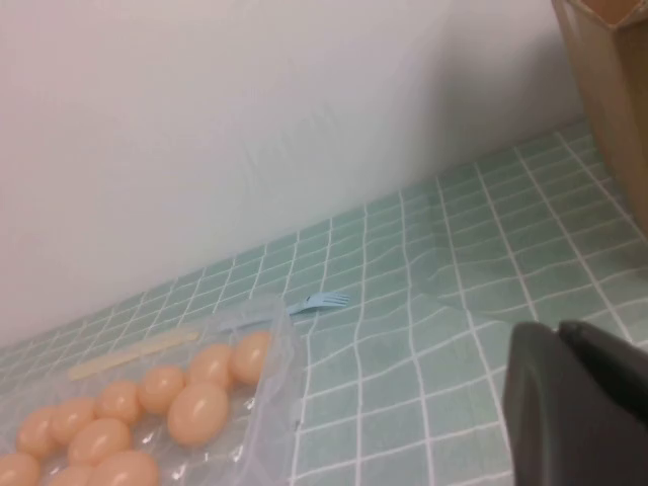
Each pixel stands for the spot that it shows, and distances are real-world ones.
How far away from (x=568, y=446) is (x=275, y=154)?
64.9cm

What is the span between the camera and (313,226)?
744 millimetres

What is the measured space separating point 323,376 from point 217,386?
81mm

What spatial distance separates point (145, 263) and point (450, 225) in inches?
15.49

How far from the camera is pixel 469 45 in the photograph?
0.632 metres

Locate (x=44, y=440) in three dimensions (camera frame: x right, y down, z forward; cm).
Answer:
(-22.3, 15.7, 50.7)

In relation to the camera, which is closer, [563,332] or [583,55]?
[563,332]

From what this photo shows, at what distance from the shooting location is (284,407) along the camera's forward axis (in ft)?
1.362

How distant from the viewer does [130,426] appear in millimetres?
501

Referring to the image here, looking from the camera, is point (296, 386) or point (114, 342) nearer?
point (296, 386)

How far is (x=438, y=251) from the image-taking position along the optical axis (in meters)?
0.562

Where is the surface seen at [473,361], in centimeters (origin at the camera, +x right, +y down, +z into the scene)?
(10.5, 7.5, 41.1)

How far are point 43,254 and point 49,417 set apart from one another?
315mm

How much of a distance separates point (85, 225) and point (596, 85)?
0.584 m

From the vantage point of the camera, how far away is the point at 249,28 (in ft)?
2.074

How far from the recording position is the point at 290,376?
0.445m

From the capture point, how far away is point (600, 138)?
52.6 centimetres

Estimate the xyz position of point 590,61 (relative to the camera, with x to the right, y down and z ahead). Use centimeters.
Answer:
(18.6, -12.8, 41.8)

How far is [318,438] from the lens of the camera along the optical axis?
0.413 metres

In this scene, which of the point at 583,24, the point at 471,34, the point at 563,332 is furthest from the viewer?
the point at 471,34

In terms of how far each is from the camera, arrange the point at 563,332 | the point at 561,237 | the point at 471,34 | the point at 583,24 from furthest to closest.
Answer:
the point at 471,34 > the point at 561,237 > the point at 583,24 > the point at 563,332

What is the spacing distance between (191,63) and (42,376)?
39.8cm

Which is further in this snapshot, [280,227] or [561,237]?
[280,227]
